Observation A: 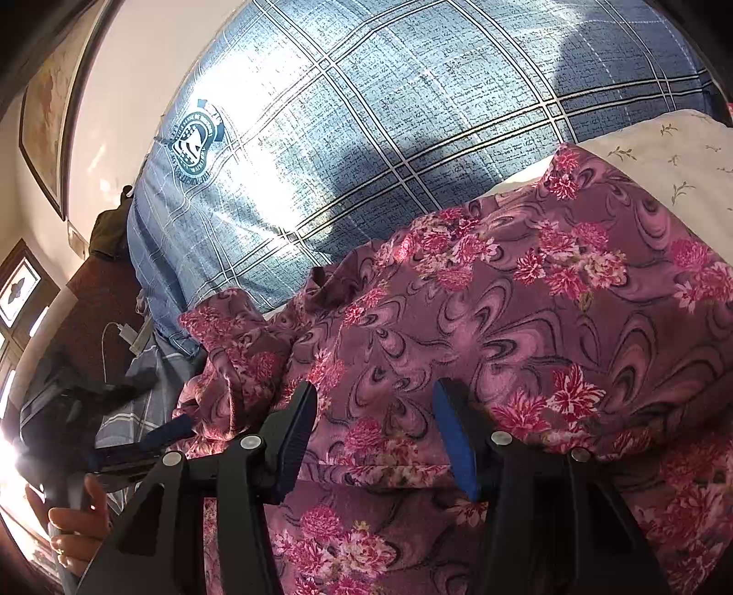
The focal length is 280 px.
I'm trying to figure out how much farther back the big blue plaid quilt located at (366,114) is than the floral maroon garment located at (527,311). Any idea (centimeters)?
I'd say 10.6 cm.
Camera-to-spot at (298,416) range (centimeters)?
Looks like 9.4 cm.
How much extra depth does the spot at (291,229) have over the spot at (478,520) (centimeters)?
About 23.7 cm.
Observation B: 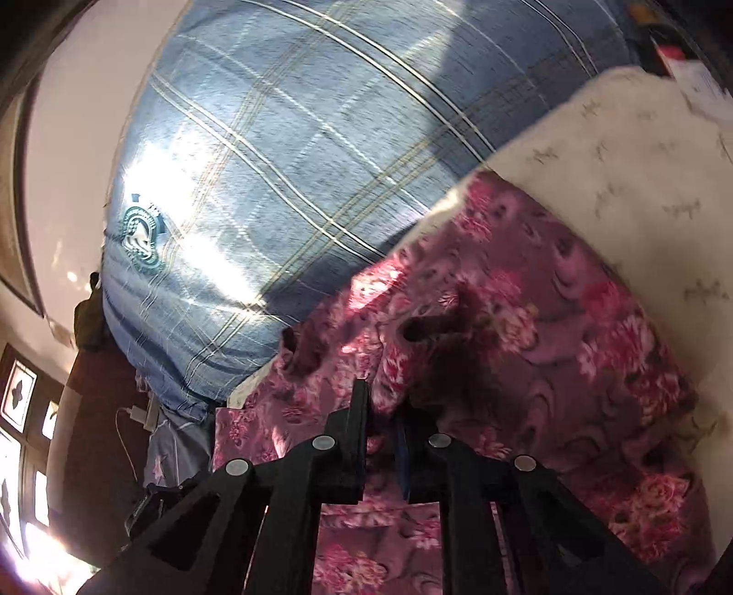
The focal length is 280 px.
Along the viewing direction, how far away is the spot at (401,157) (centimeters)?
Looks like 20.0 cm.
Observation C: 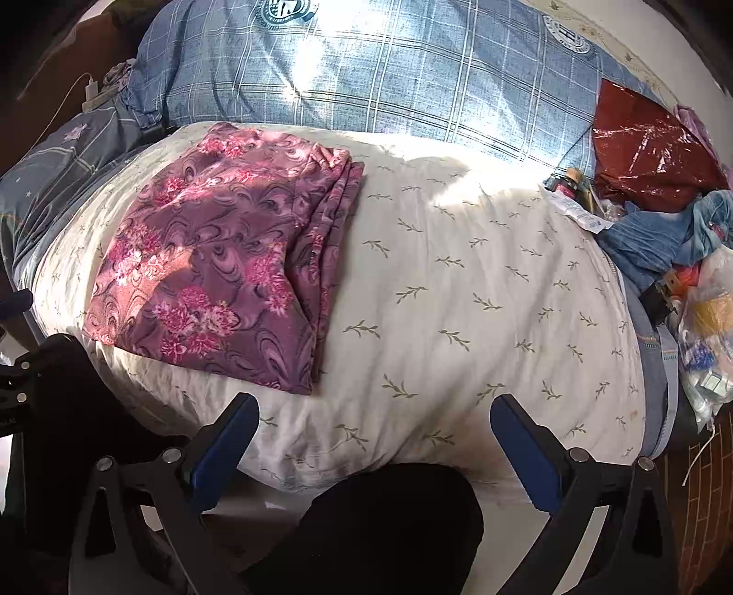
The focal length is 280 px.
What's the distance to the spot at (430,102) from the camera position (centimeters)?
The spot at (430,102) sits about 37.7 cm away.
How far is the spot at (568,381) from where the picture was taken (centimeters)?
The spot at (568,381) sits about 20.3 cm away.
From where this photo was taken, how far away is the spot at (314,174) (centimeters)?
Roughly 25.0 cm.
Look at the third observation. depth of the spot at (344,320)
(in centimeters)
21.2 cm, roughly.
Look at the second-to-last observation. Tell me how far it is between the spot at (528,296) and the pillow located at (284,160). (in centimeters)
Close to 22.6 cm.
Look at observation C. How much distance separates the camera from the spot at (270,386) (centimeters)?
The camera is 17.4 cm from the spot at (270,386).
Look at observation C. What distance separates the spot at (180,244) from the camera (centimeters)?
It's 17.7 cm away.
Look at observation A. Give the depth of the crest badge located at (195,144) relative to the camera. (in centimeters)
Looks like 29.2 cm.
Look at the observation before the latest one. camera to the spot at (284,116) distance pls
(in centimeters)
Depth: 19.4 cm.
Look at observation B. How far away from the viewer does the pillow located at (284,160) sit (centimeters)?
That's 22.1 cm.
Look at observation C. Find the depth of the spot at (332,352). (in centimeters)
Estimated at 20.1 cm.
